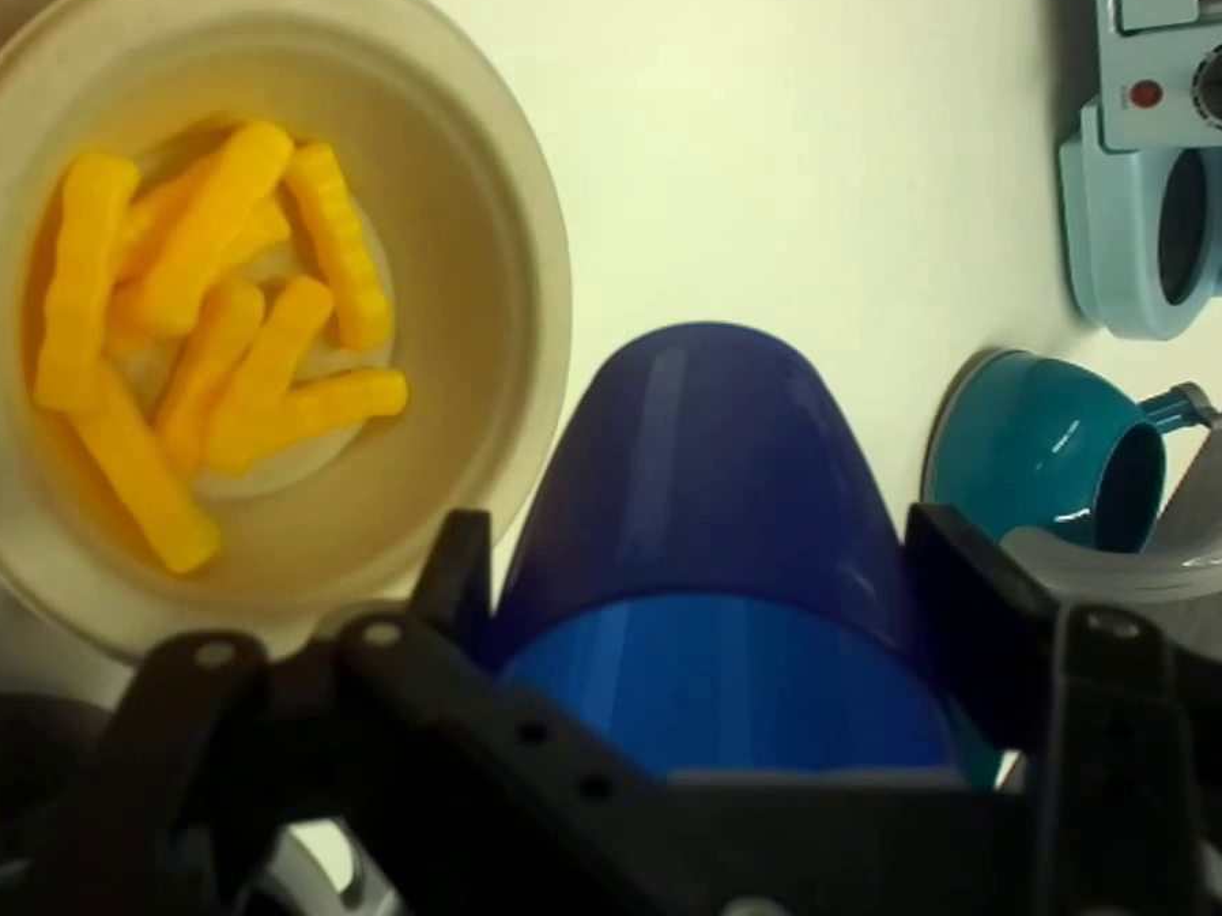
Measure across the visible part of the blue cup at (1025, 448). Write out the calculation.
Real size ≈ 10.0 cm
Endpoints: (936, 431), (1164, 476)
Apparent size = √((1164 - 936)² + (476 - 431)²) = 232 px
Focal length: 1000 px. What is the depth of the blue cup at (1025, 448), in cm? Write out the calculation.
Distance = focal length · real size / apparent size = 1000 · 10.0 / 232 = 43.1 cm
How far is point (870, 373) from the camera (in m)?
0.433
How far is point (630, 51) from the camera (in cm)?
31.2
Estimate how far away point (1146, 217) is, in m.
0.466
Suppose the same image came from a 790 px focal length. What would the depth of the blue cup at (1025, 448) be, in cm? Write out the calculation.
Distance = focal length · real size / apparent size = 790 · 10.0 / 232 = 34.1 cm
